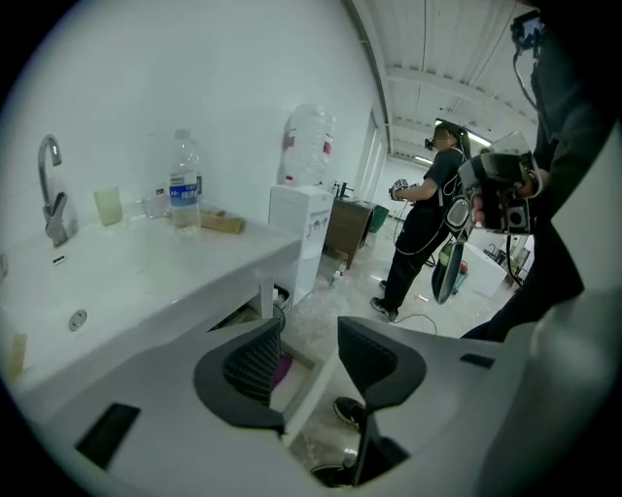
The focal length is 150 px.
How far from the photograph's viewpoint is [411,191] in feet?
2.707

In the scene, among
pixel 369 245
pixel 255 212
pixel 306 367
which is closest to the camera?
pixel 306 367

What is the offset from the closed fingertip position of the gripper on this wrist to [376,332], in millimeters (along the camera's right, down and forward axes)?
(25, -10, -44)

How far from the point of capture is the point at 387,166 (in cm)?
432.7

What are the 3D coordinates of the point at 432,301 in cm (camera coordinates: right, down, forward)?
(148.5, 65.7, 143.7)

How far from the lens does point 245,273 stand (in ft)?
0.637

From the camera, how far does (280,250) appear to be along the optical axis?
0.253m

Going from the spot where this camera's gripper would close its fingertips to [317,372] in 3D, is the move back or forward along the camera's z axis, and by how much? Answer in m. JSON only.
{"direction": "forward", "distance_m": 0.155}

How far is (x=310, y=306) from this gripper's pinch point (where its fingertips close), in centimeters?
109.5

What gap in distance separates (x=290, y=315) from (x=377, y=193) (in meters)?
5.020

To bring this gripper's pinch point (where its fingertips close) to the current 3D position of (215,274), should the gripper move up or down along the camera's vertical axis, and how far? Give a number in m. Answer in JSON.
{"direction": "up", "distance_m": 0.021}

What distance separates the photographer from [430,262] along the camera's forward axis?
2350 mm

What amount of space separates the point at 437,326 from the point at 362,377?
1.767m

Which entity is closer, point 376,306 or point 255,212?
point 255,212

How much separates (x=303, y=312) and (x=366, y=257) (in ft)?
4.482

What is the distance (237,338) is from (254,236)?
0.284m

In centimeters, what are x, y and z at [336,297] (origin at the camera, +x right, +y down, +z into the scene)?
(22.5, 44.7, 126.7)

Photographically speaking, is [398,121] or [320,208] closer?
[320,208]

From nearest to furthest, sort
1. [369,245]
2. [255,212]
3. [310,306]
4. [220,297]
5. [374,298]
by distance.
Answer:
[220,297], [255,212], [310,306], [374,298], [369,245]

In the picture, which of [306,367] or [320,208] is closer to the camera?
[306,367]

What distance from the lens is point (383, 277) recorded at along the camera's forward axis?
1.701 meters

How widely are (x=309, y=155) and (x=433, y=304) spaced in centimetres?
200.2

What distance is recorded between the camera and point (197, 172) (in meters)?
0.353

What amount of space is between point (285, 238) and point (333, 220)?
134.8 centimetres

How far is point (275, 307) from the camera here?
83.6 cm

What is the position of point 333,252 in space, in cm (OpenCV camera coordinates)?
(29.9, 6.7, 196.5)

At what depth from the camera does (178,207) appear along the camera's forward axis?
0.783 ft
